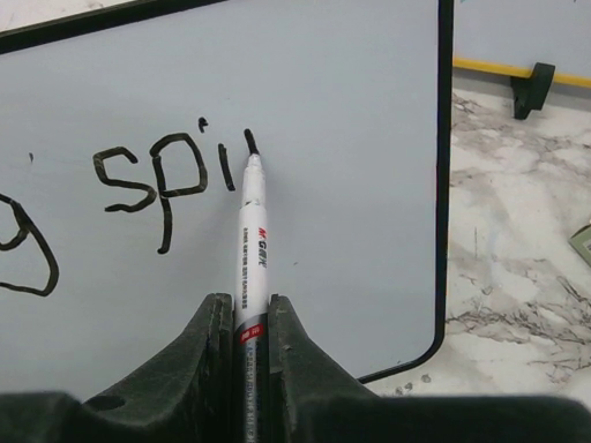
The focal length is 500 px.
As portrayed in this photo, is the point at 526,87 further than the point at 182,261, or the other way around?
the point at 526,87

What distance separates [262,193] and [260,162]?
26 mm

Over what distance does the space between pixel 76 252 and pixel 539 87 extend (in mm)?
320

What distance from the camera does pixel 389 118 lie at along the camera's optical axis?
0.200 m

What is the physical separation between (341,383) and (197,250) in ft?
0.445

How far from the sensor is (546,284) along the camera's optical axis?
1.099ft

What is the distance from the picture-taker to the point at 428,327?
0.270m

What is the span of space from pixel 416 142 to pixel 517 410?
0.597 feet

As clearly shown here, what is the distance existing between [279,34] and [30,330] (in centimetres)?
15.7

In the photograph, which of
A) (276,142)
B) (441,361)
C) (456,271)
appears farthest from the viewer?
(456,271)

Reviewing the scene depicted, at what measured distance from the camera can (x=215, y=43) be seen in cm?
16.9

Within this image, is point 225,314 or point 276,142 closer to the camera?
point 225,314

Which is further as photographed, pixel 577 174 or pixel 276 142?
pixel 577 174

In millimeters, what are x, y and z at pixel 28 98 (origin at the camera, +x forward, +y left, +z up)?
(163, 89, 41)

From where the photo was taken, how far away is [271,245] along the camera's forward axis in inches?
8.54

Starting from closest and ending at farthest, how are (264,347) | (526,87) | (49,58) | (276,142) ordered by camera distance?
(264,347) → (49,58) → (276,142) → (526,87)

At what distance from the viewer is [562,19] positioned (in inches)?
13.61

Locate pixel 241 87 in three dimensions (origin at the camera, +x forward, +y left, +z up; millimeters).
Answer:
(179, 19, 48)

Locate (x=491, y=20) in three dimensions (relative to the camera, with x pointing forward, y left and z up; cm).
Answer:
(35.0, -13.2, 13.6)

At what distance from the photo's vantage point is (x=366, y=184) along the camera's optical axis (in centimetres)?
21.4

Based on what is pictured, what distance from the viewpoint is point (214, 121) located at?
0.183 metres

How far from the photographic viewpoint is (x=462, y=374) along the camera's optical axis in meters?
0.309

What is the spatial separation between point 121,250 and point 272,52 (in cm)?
9.7
